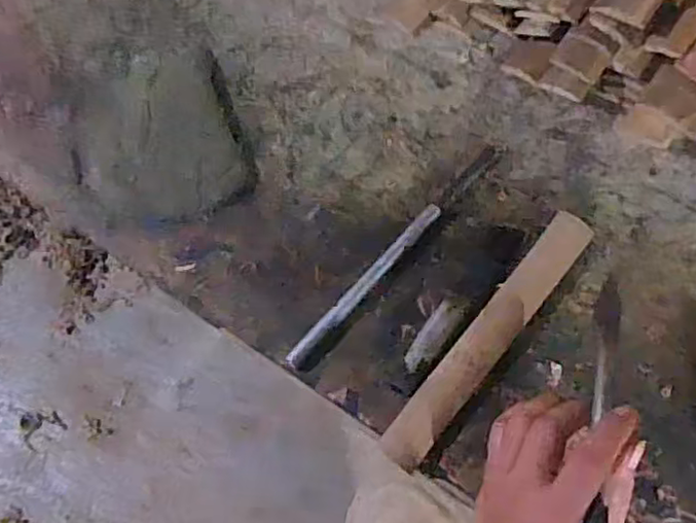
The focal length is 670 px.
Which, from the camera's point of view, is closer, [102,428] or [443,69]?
[443,69]

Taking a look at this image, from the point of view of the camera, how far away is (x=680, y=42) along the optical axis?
1.624 ft

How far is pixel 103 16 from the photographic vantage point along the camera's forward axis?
25.70 inches

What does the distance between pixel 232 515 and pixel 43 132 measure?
0.613 m

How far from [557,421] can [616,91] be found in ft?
0.970

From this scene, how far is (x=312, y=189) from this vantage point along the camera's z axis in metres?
0.558

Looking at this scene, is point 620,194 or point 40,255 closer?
point 620,194

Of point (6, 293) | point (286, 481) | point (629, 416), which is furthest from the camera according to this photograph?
point (6, 293)

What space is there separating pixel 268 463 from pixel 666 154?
701 millimetres

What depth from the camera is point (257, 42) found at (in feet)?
2.043

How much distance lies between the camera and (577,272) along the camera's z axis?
512 millimetres

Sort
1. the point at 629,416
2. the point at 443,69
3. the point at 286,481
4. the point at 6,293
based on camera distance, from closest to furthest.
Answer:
the point at 629,416
the point at 443,69
the point at 286,481
the point at 6,293

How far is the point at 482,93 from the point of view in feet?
1.912

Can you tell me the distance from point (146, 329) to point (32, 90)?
0.525 meters

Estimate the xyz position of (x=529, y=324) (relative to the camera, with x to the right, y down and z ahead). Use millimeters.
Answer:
(136, 47, 494)

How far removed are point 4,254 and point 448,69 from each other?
0.875 meters

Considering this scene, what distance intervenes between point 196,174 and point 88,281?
0.625 m

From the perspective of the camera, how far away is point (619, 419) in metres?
0.389

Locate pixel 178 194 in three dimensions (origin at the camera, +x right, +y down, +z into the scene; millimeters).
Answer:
(-141, -56, 565)

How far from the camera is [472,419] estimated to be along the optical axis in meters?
0.475

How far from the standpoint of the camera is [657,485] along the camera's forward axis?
1.489ft

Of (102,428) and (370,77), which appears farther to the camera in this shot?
(102,428)

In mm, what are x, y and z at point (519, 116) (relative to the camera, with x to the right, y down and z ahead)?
(148, -125, 572)
